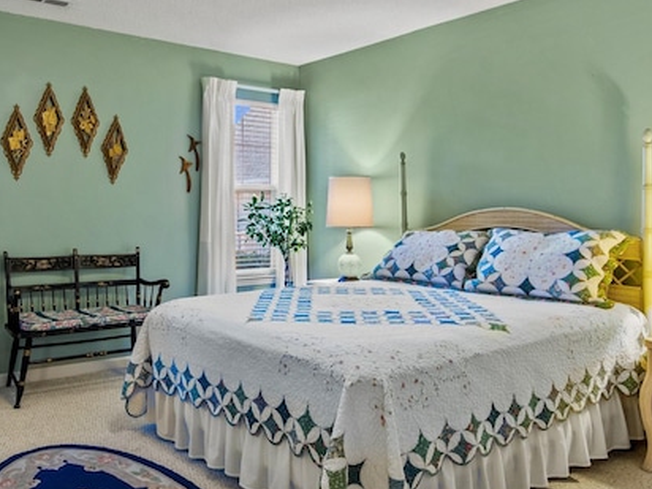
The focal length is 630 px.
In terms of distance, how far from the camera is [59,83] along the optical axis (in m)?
4.36

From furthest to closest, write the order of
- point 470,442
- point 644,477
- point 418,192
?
1. point 418,192
2. point 644,477
3. point 470,442

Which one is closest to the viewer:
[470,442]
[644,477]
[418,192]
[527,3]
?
[470,442]

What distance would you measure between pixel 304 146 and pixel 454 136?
1.64 metres

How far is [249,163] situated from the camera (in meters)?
5.45

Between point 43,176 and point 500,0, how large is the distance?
10.8ft

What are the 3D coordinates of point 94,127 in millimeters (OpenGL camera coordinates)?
(-1701, 859, -4518)

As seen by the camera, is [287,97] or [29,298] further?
[287,97]

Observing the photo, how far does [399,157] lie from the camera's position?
4843 millimetres

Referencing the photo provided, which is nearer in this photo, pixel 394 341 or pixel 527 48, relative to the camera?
pixel 394 341

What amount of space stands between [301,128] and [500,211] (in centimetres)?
218

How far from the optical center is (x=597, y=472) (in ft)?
9.48

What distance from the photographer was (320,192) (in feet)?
18.4

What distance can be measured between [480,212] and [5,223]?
3179mm

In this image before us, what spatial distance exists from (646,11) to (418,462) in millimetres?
2753

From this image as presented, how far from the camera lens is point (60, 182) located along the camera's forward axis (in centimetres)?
440

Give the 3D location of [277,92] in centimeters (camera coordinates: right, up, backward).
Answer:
(-43, 136, -556)

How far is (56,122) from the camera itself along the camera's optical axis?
14.2ft

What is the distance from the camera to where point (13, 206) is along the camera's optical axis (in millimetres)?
4196

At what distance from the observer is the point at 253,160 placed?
5480 mm

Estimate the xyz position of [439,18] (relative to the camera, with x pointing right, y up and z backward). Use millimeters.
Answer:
(785, 1578, -4370)

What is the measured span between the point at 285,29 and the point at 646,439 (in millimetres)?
3448

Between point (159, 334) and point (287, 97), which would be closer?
point (159, 334)
